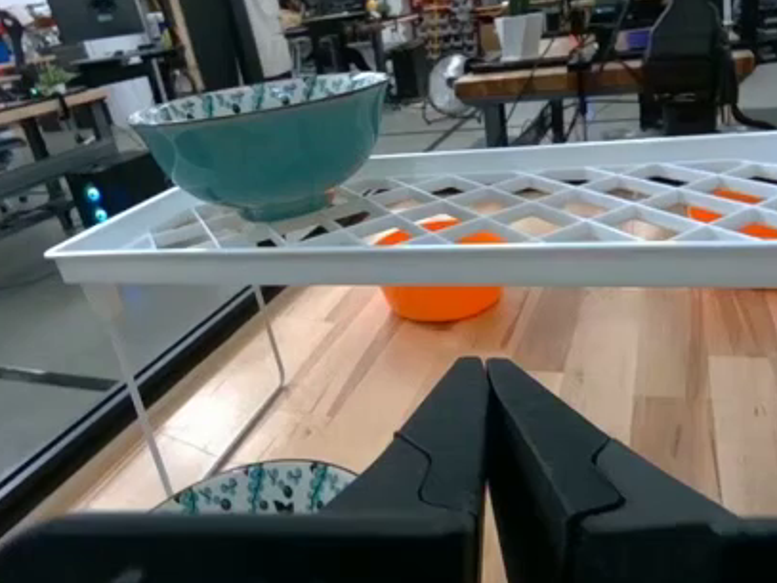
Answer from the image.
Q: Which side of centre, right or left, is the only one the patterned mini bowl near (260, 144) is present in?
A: left
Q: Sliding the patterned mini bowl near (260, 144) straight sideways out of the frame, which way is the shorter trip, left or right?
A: left
